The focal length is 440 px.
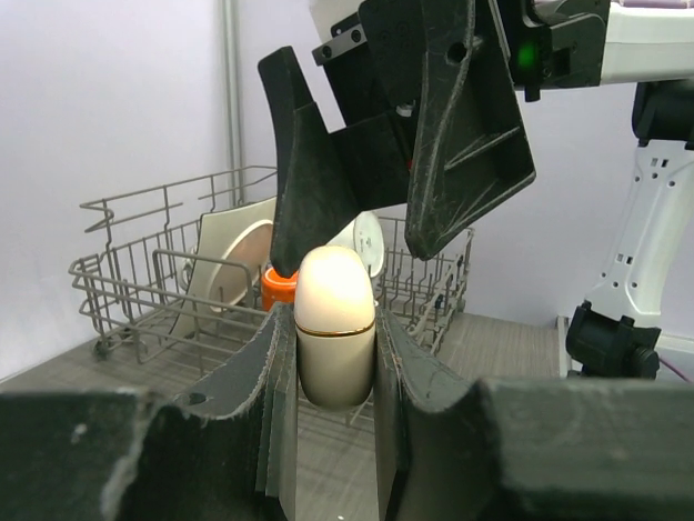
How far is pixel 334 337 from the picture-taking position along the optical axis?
0.109 metres

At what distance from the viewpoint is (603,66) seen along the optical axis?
12.57 inches

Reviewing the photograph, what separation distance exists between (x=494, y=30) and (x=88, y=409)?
0.632 ft

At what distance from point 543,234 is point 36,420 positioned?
847 mm

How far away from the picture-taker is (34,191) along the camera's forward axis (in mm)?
634

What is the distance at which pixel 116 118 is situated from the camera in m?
0.731

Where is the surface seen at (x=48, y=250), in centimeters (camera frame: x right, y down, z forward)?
(-45.9, -1.5, 66.3)

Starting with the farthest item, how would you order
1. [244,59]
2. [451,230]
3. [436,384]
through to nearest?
[244,59] > [451,230] > [436,384]

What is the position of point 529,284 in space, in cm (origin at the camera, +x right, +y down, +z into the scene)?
(34.4, 4.6, 82.1)

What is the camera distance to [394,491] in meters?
0.079

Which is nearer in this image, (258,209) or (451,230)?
(451,230)

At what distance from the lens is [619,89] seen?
685 mm

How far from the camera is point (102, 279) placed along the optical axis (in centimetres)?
57.6

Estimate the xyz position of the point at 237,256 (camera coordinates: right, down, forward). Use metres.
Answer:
(-0.152, -0.006, 0.605)

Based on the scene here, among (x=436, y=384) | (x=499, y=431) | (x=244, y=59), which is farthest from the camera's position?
(x=244, y=59)

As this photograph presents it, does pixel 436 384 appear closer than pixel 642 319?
Yes

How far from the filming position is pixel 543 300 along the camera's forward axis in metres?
0.818

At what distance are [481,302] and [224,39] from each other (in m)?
0.769

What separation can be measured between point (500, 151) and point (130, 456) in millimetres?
191

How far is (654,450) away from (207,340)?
734 mm

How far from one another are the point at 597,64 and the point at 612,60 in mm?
44

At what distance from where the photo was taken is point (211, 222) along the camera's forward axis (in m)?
0.534

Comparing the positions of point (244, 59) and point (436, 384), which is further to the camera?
point (244, 59)
